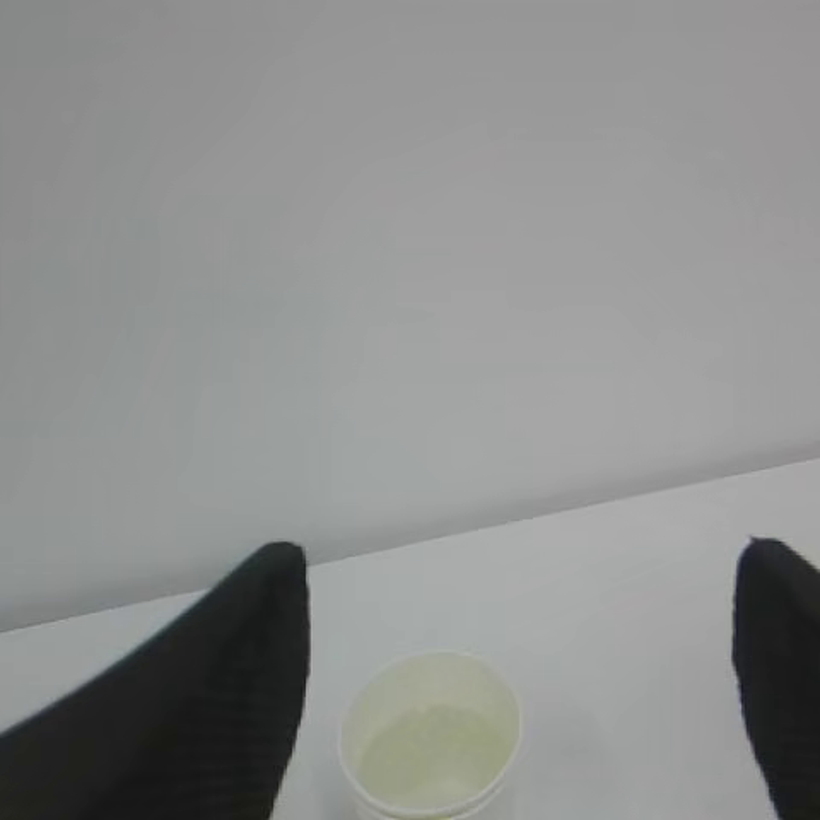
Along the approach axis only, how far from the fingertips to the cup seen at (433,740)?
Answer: 17.9 cm
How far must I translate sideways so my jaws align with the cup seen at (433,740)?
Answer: Left 3.5 cm
